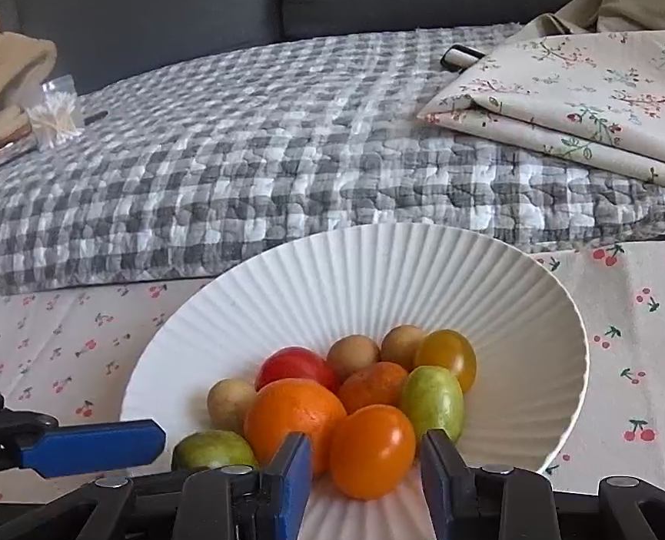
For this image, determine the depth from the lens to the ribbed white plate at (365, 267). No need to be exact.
0.33 m
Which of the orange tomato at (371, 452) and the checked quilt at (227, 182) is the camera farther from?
The checked quilt
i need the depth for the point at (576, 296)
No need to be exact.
0.29 m
